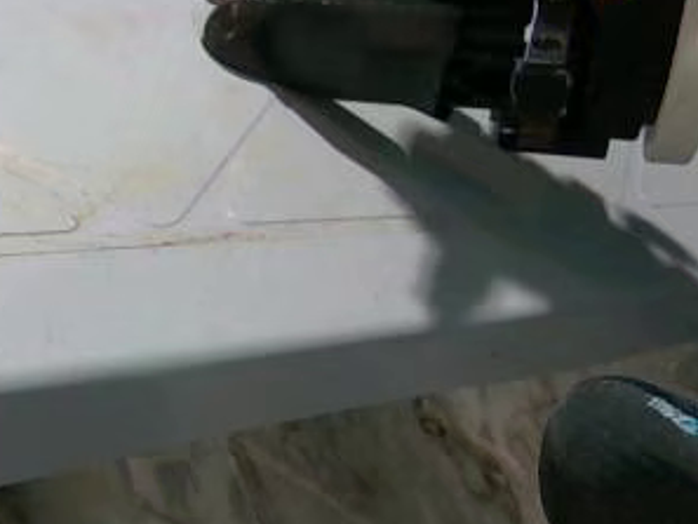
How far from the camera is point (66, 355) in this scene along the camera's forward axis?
0.173 m

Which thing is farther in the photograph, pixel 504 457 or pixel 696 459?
pixel 504 457

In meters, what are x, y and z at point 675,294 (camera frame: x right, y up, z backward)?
(0.098, -0.011, -0.308)

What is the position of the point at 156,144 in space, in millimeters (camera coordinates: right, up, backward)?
(-47, 28, -229)

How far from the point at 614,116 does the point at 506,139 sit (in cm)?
2.5

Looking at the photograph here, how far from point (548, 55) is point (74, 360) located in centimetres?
12.8

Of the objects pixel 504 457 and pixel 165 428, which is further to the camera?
pixel 504 457

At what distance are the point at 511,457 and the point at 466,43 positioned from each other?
1.087 metres

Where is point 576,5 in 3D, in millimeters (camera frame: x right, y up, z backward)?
(50, 57, -229)

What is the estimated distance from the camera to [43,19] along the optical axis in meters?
0.237

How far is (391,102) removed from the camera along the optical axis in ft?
0.872

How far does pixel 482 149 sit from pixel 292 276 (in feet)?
0.330

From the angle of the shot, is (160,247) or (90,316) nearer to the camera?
(90,316)

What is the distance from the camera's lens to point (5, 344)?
16.7cm

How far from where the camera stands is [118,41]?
24.7cm

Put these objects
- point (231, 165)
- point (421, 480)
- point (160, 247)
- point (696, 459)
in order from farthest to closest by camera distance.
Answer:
point (421, 480) → point (231, 165) → point (160, 247) → point (696, 459)

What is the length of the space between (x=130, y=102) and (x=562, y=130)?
106 millimetres

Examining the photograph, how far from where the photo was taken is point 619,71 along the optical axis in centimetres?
23.2

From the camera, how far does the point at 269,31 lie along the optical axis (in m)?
0.255

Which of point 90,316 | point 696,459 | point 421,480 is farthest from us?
point 421,480

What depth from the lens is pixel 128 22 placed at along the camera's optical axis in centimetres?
25.4

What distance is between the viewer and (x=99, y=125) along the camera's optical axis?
223 mm

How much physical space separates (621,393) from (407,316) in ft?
0.454
